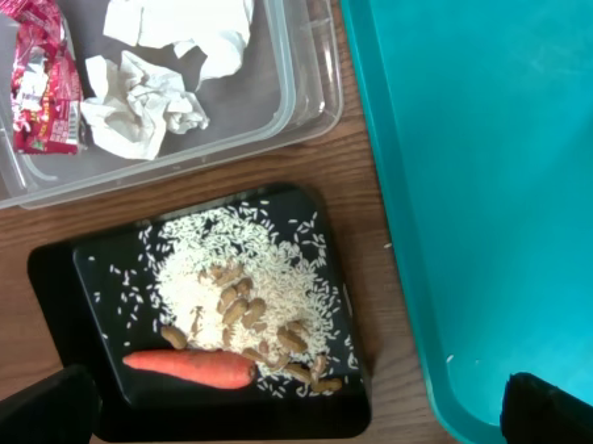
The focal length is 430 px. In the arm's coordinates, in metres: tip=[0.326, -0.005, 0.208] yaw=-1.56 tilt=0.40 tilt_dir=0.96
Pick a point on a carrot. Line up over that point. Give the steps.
Carrot: at (222, 369)
Where the gripper would land: (398, 224)
Offset right in the image ≈ -0.131 m
Offset up in the image ≈ -0.129 m
Image right, in the arm's axes = (cos(yaw), sin(yaw)) = (cos(-1.56), sin(-1.56)) = (0.011, -1.000)
Image up, in the arm's axes = (-sin(yaw), cos(yaw)) = (1.000, 0.011)
Move = offset right × image right + offset up × image up = -0.131 × (0.011, -1.000) + (-0.129) × (1.000, 0.011) = (-0.130, 0.130) m
Target = tip + move = (0.326, -0.005) + (-0.130, 0.130) = (0.196, 0.125) m
Distance to move = √((-0.130)² + 0.130²) = 0.184 m
Lined up to begin with (within 0.02 m)? 0.184 ≥ 0.02, so no
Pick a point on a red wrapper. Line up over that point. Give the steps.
Red wrapper: at (46, 96)
Where the gripper would land: (398, 224)
Offset right in the image ≈ -0.272 m
Offset up in the image ≈ 0.084 m
Image right, in the arm's axes = (cos(yaw), sin(yaw)) = (cos(-1.56), sin(-1.56)) = (0.011, -1.000)
Image up, in the arm's axes = (-sin(yaw), cos(yaw)) = (1.000, 0.011)
Move = offset right × image right + offset up × image up = -0.272 × (0.011, -1.000) + 0.084 × (1.000, 0.011) = (0.081, 0.273) m
Target = tip + move = (0.326, -0.005) + (0.081, 0.273) = (0.407, 0.268) m
Distance to move = √(0.081² + 0.273²) = 0.285 m
Lined up to begin with (within 0.02 m)? 0.285 ≥ 0.02, so no
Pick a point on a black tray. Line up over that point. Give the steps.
Black tray: at (161, 407)
Where the gripper would land: (398, 224)
Offset right in the image ≈ -0.210 m
Offset up in the image ≈ -0.197 m
Image right, in the arm's axes = (cos(yaw), sin(yaw)) = (cos(-1.56), sin(-1.56)) = (0.011, -1.000)
Image up, in the arm's axes = (-sin(yaw), cos(yaw)) = (1.000, 0.011)
Move = offset right × image right + offset up × image up = -0.210 × (0.011, -1.000) + (-0.197) × (1.000, 0.011) = (-0.199, 0.208) m
Target = tip + move = (0.326, -0.005) + (-0.199, 0.208) = (0.127, 0.203) m
Distance to move = √((-0.199)² + 0.208²) = 0.288 m
Lined up to begin with (within 0.02 m)? 0.288 ≥ 0.02, so no
